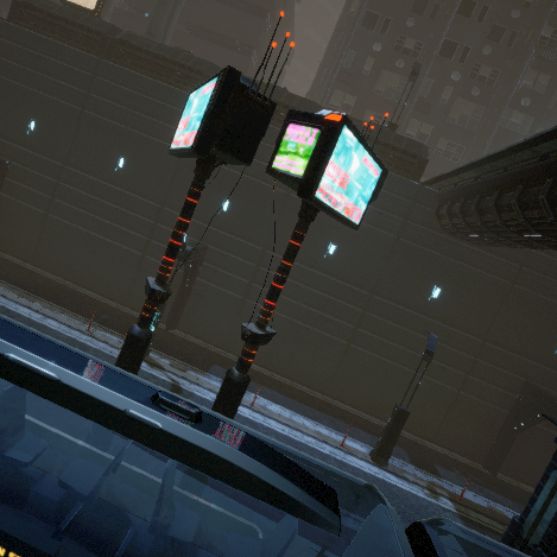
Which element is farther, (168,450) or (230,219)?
(230,219)

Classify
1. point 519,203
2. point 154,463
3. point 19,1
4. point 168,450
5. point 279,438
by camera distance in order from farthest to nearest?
point 19,1, point 279,438, point 519,203, point 154,463, point 168,450

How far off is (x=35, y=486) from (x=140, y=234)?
17.2 m

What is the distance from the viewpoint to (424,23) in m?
28.9

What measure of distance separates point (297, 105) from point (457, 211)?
962cm

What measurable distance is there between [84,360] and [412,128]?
2979 cm

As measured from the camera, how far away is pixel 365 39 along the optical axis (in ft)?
91.1

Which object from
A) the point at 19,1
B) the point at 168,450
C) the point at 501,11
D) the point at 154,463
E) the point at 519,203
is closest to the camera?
the point at 168,450

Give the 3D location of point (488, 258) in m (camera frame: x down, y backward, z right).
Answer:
(-1.04, -19.53, 10.28)

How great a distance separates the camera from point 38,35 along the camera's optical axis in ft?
62.4

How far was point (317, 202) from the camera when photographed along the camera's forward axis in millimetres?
6835

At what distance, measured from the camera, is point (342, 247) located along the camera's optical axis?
1993 cm

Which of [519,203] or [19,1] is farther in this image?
[19,1]

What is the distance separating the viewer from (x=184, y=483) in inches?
335

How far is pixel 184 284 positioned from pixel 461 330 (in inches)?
568

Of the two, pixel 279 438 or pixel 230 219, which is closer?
pixel 279 438

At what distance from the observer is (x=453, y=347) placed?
66.6ft

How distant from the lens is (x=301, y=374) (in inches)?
818

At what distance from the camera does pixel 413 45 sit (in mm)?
29168

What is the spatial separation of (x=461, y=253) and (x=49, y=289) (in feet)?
67.9

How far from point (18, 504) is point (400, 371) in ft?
61.1

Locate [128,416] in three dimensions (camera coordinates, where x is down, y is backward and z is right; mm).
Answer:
(1268, -3471, -1392)

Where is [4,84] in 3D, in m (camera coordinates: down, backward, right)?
(-10.62, -19.38, -15.06)
